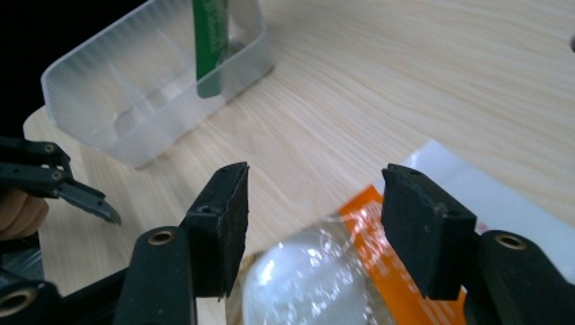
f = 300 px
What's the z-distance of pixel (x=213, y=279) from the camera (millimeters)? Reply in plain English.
Close to 72 millimetres.
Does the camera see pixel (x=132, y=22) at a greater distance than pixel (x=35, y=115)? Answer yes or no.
No.
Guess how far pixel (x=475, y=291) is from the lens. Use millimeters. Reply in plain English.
67 millimetres, roughly.
